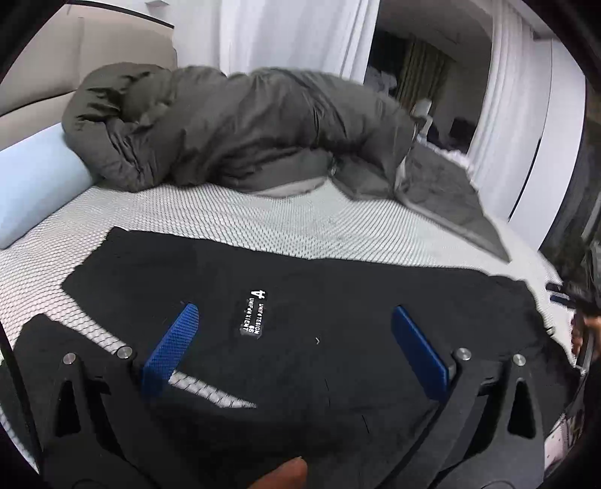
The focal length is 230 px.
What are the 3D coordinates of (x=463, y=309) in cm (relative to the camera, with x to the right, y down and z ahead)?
(31.9, 12.8, 33.9)

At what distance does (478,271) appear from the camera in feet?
1.448

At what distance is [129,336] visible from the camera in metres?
0.207

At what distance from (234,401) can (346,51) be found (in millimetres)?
2021

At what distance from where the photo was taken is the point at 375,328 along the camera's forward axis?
11.67 inches

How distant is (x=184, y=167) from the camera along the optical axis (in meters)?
0.486

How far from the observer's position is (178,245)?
34.9 cm

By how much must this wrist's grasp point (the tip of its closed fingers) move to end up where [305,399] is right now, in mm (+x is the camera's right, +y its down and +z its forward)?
(13, 131, 72)

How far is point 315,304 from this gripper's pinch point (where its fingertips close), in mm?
199

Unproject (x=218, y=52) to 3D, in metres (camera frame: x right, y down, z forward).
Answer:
(-0.572, -1.415, 1.252)

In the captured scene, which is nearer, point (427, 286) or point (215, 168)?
point (427, 286)

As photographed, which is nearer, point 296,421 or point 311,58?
point 296,421

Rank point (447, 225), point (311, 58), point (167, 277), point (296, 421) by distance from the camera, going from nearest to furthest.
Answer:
point (296, 421), point (167, 277), point (447, 225), point (311, 58)

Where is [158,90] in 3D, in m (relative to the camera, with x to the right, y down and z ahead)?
(-0.362, -0.400, 0.445)

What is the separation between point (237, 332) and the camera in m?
0.259

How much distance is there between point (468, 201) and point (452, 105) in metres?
3.534

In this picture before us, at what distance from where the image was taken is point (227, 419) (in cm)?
16.8

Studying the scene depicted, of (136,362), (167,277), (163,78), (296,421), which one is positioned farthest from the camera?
(163,78)

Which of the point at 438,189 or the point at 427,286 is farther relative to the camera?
the point at 438,189

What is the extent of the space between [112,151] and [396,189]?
0.862m

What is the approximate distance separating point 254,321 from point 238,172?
387mm

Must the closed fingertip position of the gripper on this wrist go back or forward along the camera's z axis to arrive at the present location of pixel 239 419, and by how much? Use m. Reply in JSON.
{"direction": "forward", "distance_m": 0.040}

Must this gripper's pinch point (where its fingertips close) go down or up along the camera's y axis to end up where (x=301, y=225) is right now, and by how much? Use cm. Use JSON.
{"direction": "up", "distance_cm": 6.8}

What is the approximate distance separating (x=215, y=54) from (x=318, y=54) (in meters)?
0.794

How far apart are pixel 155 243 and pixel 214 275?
0.123 m

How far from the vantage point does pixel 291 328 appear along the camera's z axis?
0.917 ft

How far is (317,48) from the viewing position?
1.340 m
